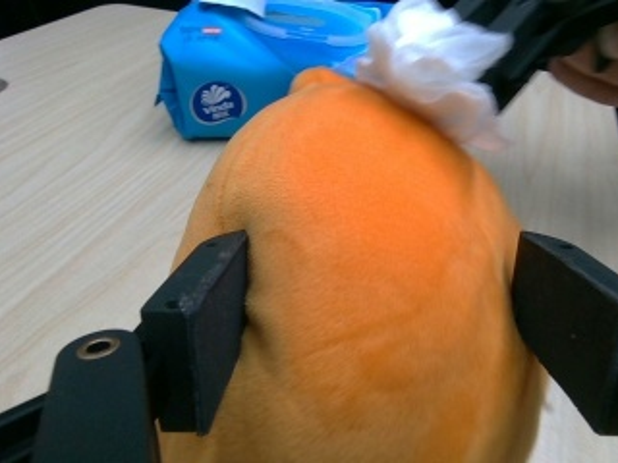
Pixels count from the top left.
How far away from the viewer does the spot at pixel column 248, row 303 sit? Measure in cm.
8.7

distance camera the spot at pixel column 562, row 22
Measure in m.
0.115

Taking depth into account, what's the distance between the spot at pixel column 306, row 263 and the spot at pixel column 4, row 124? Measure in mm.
349

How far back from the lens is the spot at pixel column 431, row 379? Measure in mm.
93

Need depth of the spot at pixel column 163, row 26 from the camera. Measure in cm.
49.4

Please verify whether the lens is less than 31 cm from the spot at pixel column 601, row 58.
yes

